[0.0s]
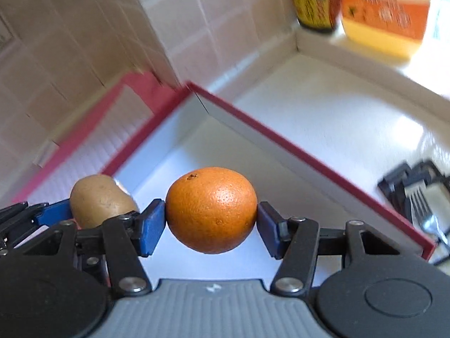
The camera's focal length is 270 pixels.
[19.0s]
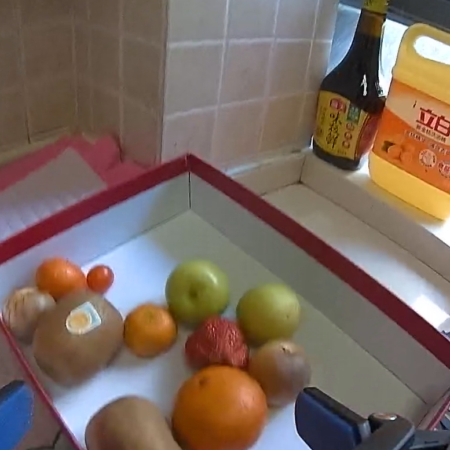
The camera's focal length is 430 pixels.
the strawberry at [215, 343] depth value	282 mm.
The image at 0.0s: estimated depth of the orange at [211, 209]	121 mm.
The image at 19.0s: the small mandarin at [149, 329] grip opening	39 mm.
